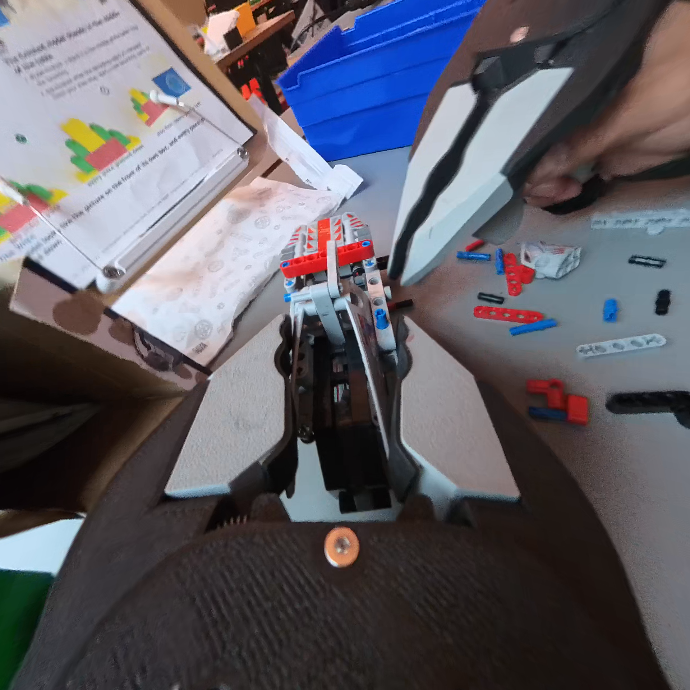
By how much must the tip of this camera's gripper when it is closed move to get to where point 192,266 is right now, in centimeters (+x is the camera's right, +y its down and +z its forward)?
(-16.8, -7.1, 16.7)

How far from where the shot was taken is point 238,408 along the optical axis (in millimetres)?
82

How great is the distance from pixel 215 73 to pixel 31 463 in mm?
439

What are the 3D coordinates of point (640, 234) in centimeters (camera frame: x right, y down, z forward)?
(19.7, -7.3, 19.2)

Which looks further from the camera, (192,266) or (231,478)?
(192,266)

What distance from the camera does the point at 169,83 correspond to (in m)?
0.301

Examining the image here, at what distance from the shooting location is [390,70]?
0.303m

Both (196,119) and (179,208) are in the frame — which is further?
(196,119)

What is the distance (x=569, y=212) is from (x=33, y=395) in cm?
46.2

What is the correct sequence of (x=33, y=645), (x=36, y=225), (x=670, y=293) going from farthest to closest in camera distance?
(x=36, y=225)
(x=670, y=293)
(x=33, y=645)

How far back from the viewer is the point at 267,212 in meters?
0.336

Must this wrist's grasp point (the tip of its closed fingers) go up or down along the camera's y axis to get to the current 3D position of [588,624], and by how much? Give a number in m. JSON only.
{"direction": "down", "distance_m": 0.056}

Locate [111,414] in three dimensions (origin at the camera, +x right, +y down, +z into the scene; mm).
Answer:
(-208, 61, 257)

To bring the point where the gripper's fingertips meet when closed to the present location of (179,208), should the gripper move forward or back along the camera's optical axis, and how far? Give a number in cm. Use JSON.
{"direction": "forward", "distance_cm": 12.6}

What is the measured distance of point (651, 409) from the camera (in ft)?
0.442

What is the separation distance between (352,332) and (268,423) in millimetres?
73

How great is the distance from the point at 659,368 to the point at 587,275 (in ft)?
0.231

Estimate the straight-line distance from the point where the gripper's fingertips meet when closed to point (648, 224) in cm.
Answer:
21.7

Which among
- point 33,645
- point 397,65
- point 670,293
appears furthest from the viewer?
point 397,65

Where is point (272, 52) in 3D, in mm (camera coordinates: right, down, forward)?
(-414, -1662, 1646)

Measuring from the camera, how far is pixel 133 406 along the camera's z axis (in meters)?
0.253

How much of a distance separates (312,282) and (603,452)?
16.6 centimetres

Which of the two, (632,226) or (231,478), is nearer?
(231,478)

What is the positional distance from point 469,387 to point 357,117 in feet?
1.293

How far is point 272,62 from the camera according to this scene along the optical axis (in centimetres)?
165.8

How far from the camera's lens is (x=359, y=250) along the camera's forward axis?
0.514ft

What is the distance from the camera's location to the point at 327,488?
0.390ft
